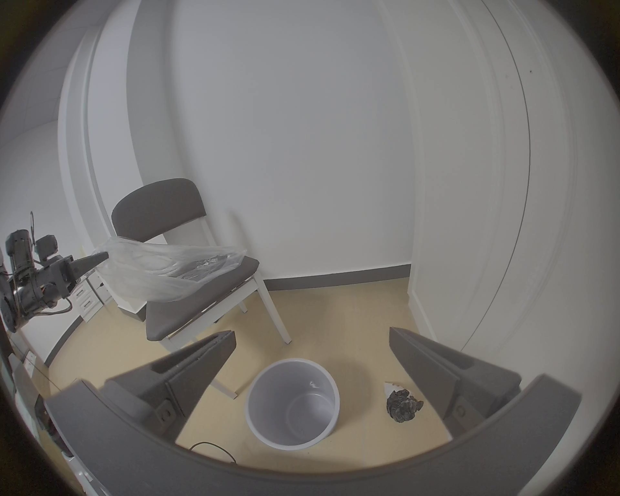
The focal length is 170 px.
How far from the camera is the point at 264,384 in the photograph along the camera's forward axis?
368 mm

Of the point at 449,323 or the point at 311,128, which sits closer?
the point at 449,323

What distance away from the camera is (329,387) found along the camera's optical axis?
1.115 ft

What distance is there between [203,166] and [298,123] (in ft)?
1.743

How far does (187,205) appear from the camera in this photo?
0.595m

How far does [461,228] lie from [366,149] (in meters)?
0.510

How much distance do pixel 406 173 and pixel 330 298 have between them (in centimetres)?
73.0

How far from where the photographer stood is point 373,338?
624 mm

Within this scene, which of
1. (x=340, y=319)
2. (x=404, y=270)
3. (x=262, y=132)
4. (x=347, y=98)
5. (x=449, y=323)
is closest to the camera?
(x=449, y=323)

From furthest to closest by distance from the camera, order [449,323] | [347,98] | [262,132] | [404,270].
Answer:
[404,270] → [262,132] → [347,98] → [449,323]

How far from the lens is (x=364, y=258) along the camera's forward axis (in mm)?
869

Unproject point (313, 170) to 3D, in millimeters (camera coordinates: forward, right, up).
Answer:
(692, 15, 340)

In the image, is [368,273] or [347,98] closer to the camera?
[347,98]

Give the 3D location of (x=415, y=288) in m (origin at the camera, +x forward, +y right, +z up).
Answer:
(0.592, 0.425, -0.162)

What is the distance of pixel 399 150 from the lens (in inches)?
23.46

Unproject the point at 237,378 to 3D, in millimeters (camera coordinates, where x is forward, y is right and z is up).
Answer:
(560, -305, -550)

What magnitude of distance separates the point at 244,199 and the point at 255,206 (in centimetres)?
6.8

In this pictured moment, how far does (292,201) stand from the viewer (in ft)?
2.526

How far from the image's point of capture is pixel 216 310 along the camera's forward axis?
0.420m

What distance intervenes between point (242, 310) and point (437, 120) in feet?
3.787

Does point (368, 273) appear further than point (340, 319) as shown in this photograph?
Yes

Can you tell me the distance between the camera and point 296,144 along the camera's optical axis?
646 mm

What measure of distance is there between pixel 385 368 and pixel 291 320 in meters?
0.491
